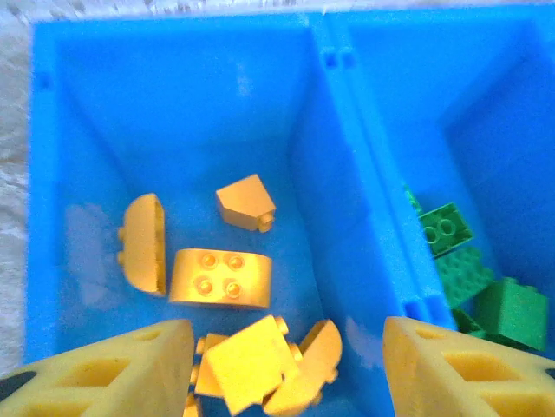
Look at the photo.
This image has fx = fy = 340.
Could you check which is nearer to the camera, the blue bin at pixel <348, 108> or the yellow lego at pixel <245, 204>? the blue bin
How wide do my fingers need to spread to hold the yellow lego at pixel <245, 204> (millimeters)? 37mm
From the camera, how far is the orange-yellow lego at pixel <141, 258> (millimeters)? 208mm
